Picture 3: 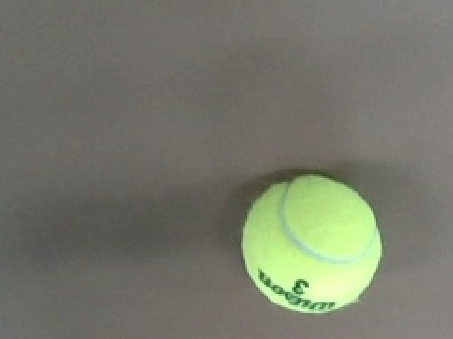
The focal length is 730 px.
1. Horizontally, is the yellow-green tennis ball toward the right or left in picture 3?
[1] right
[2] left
1
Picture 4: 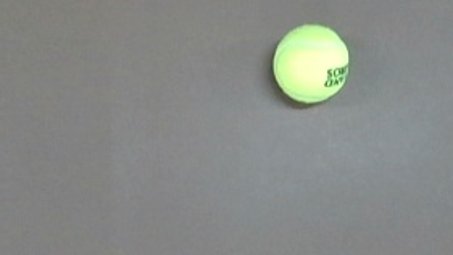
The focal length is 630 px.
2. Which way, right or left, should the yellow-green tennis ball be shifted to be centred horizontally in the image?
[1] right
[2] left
2
